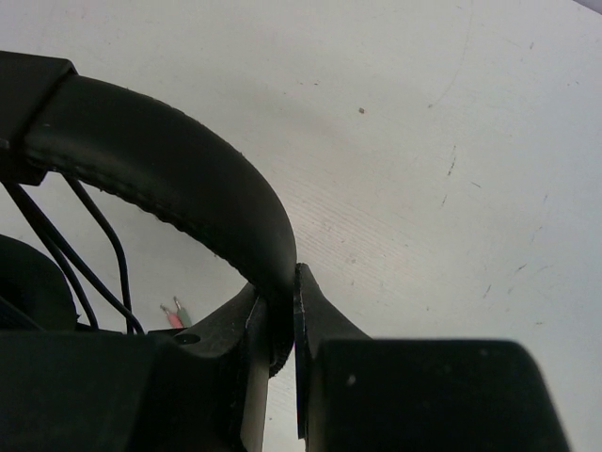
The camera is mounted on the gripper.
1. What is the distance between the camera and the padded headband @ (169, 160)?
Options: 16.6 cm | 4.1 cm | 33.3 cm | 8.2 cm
8.2 cm
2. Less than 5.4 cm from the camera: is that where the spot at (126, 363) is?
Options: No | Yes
Yes
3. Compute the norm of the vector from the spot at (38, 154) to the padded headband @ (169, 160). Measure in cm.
2.5 cm
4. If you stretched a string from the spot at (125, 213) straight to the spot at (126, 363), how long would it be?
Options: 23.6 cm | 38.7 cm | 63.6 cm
38.7 cm
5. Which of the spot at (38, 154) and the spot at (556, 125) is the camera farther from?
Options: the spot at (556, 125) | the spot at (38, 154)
the spot at (556, 125)
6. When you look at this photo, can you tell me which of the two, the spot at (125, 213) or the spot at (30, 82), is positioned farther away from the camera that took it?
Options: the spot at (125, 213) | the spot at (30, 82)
the spot at (125, 213)
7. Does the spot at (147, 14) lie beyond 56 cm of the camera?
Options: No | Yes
No
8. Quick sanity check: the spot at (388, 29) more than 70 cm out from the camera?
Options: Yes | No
No
